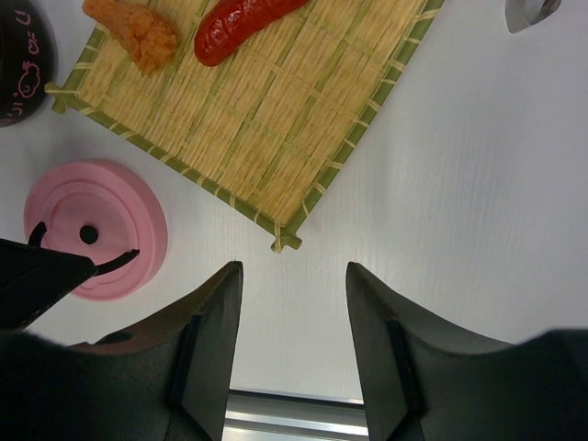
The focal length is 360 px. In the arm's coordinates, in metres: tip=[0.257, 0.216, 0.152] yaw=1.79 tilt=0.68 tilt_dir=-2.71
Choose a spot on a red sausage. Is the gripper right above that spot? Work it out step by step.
Red sausage: pixel (233, 20)
Where the gripper would land: (325, 212)
Error right in the picture ≈ -0.059 m
Error up in the picture ≈ 0.133 m
Picture right, in the arm's axes = (cos(yaw), sin(yaw)) = (cos(1.79), sin(1.79)) = (-0.217, 0.976)
Picture up, in the arm's axes = (-sin(yaw), cos(yaw)) = (-0.976, -0.217)
Move = error right × picture right + error up × picture up = -0.059 × (-0.217, 0.976) + 0.133 × (-0.976, -0.217) = (-0.117, -0.086) m
Target = tip + move = (0.257, 0.216) + (-0.117, -0.086) = (0.140, 0.130) m
Distance to move = √((-0.117)² + (-0.086)²) = 0.145 m
Lined up (within 0.02 m)? 0.145 ≥ 0.02, so no
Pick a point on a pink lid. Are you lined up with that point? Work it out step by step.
Pink lid: pixel (101, 213)
Where the gripper would land: (325, 212)
Error right in the picture ≈ -0.184 m
Error up in the picture ≈ -0.001 m
Picture right, in the arm's axes = (cos(yaw), sin(yaw)) = (cos(1.79), sin(1.79)) = (-0.217, 0.976)
Picture up, in the arm's axes = (-sin(yaw), cos(yaw)) = (-0.976, -0.217)
Move = error right × picture right + error up × picture up = -0.184 × (-0.217, 0.976) + (-0.001) × (-0.976, -0.217) = (0.041, -0.179) m
Target = tip + move = (0.257, 0.216) + (0.041, -0.179) = (0.298, 0.037) m
Distance to move = √(0.041² + (-0.179)²) = 0.184 m
Lined up (within 0.02 m)? 0.184 ≥ 0.02, so no
